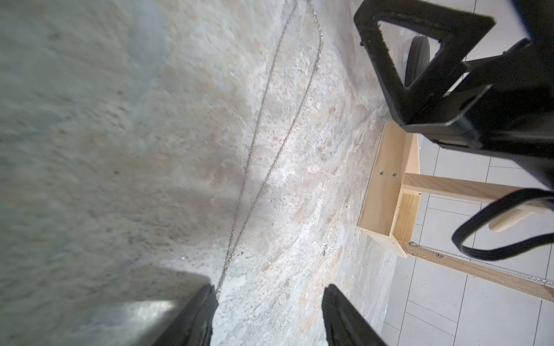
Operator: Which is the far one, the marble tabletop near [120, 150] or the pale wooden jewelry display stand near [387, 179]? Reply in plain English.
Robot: The farther one is the pale wooden jewelry display stand.
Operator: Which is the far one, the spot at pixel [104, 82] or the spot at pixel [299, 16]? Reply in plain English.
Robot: The farther one is the spot at pixel [299, 16].
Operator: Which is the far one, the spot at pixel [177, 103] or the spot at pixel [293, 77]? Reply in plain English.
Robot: The farther one is the spot at pixel [293, 77].
